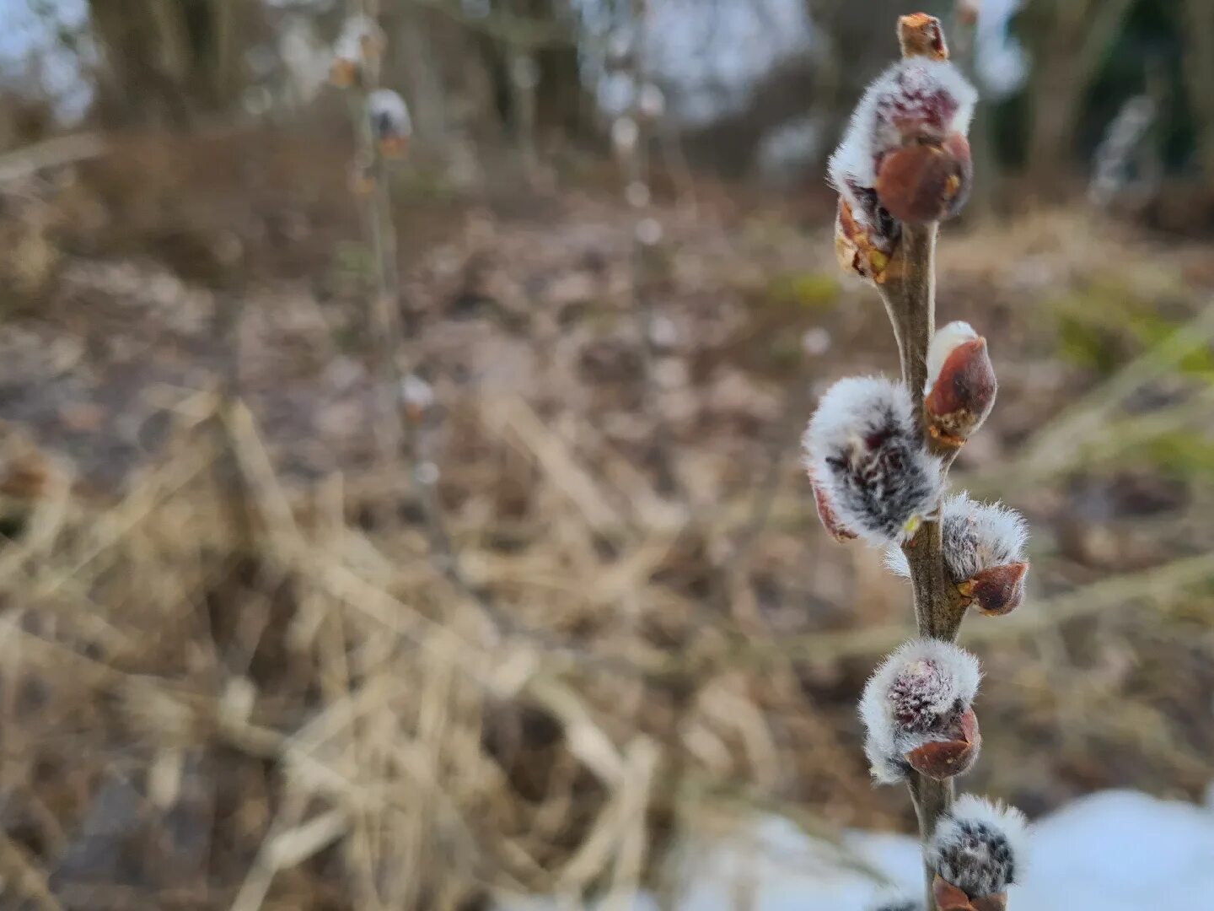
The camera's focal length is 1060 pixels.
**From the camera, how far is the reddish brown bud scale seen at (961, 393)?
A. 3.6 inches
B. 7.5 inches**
A. 3.6 inches

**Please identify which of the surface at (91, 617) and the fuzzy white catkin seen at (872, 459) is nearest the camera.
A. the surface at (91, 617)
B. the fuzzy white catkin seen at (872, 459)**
B. the fuzzy white catkin seen at (872, 459)

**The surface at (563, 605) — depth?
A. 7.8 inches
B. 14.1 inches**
B. 14.1 inches

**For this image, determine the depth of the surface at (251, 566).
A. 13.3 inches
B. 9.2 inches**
A. 13.3 inches

